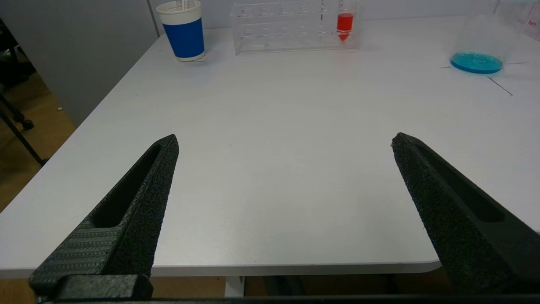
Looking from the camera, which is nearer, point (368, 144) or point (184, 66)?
point (368, 144)

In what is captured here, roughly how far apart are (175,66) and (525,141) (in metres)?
0.545

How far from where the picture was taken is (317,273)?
224 millimetres

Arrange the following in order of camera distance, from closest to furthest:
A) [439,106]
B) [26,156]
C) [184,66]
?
[439,106] < [184,66] < [26,156]

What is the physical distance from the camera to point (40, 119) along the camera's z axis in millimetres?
1986

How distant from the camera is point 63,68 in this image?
0.836m

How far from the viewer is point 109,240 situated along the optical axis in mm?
70

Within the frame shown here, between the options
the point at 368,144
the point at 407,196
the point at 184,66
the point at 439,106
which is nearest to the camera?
the point at 407,196

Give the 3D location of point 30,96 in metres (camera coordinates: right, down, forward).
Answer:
(-1.953, -0.437, 2.219)

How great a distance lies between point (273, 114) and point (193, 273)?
0.231 metres

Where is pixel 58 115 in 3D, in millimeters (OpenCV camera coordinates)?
(-1557, -260, 2009)

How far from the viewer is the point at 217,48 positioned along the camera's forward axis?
1.891 feet

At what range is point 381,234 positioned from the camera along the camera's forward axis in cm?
23.7

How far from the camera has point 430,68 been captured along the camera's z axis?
1.491ft

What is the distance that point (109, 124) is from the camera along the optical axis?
39.3 centimetres

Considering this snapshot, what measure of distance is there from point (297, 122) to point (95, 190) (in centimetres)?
25.4

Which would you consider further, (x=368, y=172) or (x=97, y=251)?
(x=368, y=172)

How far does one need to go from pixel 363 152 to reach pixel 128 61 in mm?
746

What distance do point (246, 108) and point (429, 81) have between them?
29.0 cm

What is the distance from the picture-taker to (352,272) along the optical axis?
220 millimetres

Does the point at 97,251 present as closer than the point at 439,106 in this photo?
Yes

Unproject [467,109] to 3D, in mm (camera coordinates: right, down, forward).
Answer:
(272, -55, 366)

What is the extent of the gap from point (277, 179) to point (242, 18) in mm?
498
